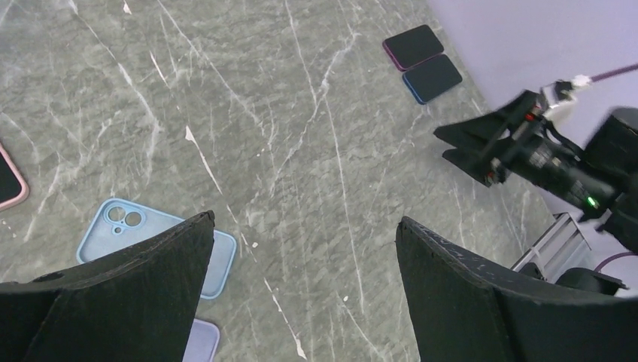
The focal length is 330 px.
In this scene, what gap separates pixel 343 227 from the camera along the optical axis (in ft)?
1.53

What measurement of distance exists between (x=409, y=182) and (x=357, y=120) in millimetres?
133

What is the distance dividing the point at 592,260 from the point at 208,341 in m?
0.79

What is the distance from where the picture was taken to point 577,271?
470 millimetres

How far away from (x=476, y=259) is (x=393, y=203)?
0.43 meters

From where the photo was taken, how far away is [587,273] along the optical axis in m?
0.46

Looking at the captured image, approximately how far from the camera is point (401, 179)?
537 mm

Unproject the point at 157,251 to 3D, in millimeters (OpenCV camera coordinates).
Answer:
(-48, 21, 97)

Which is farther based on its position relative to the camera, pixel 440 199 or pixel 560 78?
pixel 560 78

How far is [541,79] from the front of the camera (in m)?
0.64

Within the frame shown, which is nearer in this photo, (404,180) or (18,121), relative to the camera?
(18,121)

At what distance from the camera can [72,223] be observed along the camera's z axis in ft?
1.10

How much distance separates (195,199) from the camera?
0.40m

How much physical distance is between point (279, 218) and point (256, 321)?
12.7 cm

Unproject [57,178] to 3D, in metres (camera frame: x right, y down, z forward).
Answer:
(-0.279, -0.005, 0.343)

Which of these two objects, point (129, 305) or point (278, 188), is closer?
point (129, 305)

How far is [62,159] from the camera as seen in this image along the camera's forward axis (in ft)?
1.15
